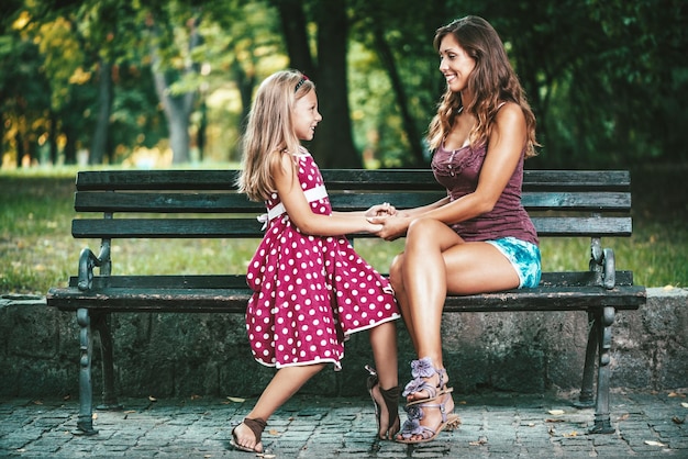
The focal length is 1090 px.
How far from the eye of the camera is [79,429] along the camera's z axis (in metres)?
4.85

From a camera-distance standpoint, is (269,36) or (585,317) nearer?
(585,317)

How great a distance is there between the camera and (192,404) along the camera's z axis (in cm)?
549

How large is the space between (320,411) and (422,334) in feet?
3.65

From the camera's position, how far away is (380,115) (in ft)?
110

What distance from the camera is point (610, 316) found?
4.78 metres

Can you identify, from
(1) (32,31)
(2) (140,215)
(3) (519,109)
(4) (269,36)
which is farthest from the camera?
(4) (269,36)

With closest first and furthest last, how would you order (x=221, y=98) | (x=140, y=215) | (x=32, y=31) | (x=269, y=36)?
(x=140, y=215) < (x=32, y=31) < (x=269, y=36) < (x=221, y=98)

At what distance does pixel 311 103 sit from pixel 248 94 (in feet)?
105

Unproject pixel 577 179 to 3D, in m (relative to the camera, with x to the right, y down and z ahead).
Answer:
(1.17, -0.25, 5.42)

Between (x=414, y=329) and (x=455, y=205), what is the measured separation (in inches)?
26.0

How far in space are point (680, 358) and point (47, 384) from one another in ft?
10.7

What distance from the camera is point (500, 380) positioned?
5613 millimetres

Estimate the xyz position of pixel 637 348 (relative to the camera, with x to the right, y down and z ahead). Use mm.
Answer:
(1512, 613, 5586)

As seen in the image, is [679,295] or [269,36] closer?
[679,295]

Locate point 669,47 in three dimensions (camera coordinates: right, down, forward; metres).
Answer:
(3.32, -1.85, 11.07)

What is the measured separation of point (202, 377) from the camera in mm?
5637

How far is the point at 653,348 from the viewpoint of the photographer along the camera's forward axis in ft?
18.3

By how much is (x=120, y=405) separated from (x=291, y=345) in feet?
4.13

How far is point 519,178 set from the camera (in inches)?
196

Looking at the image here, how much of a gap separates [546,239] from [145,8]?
388 inches

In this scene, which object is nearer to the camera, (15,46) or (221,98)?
(15,46)

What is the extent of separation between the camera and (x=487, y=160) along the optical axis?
4812mm
